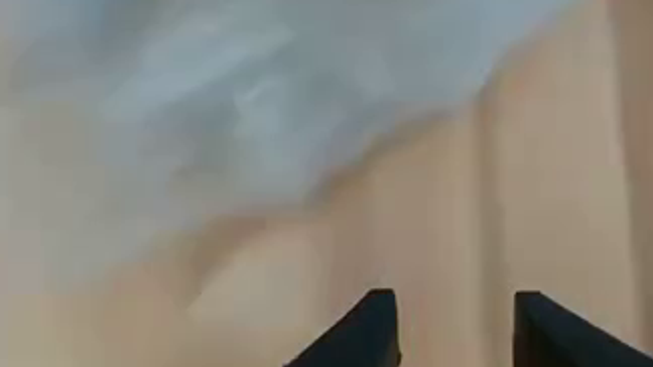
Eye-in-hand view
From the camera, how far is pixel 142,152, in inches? 7.7 in
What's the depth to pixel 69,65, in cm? 20.0 cm
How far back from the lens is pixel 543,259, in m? 0.184 m
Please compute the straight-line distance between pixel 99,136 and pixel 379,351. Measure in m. 0.141 m
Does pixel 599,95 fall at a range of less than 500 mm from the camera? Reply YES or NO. YES
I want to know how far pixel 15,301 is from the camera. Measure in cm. 18.9 cm
